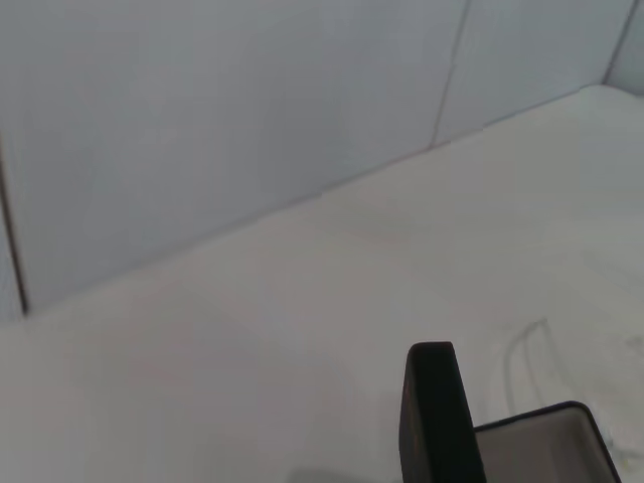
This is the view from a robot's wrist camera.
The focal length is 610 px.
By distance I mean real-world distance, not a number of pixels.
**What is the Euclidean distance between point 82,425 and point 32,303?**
About 9.3 cm, straight-line.

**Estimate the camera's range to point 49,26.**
Maybe 29.1 cm.

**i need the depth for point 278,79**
It's 41.0 cm away.

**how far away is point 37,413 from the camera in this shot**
About 30.4 cm.

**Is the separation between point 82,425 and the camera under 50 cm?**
Yes

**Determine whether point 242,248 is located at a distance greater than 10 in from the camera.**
Yes

